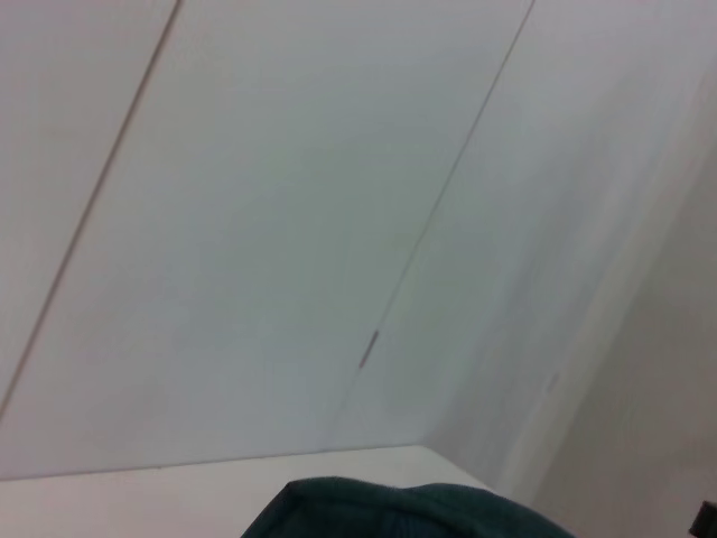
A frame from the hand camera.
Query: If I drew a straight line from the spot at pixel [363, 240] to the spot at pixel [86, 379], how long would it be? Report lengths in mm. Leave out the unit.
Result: 272
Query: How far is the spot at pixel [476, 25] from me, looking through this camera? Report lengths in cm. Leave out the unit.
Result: 62.2
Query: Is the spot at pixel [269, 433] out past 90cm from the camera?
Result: no
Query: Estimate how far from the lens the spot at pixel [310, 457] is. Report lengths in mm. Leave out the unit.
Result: 696
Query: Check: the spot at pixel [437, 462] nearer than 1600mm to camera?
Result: yes
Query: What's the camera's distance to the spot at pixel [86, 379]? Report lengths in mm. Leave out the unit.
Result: 439
